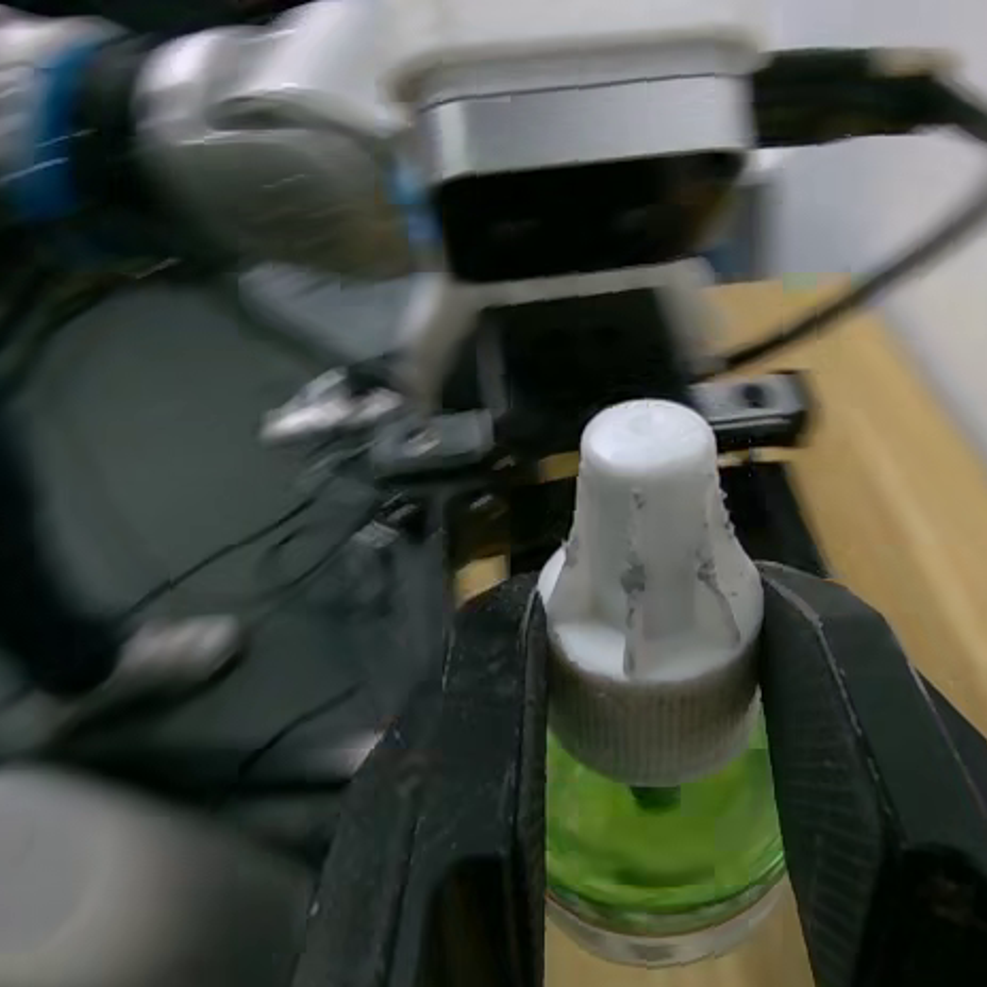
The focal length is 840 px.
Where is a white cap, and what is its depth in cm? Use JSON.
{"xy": [651, 590], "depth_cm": 8.3}
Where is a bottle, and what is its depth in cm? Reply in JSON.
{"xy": [666, 866], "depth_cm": 10.4}
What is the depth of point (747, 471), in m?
0.166
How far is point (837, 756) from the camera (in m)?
0.069
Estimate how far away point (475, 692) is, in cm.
7.3
